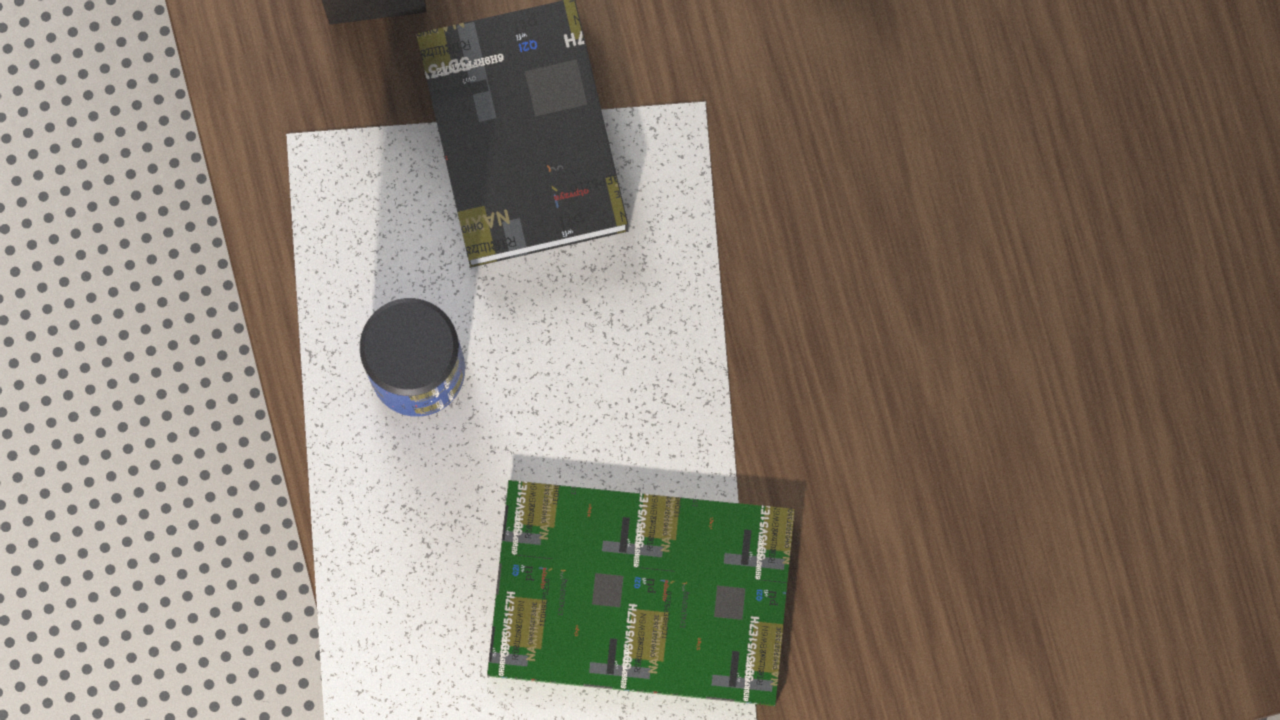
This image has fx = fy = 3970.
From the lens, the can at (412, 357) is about 2.95 m away.
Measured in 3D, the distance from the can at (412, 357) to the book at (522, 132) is 0.22 m.
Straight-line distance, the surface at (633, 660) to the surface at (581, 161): 0.39 m.
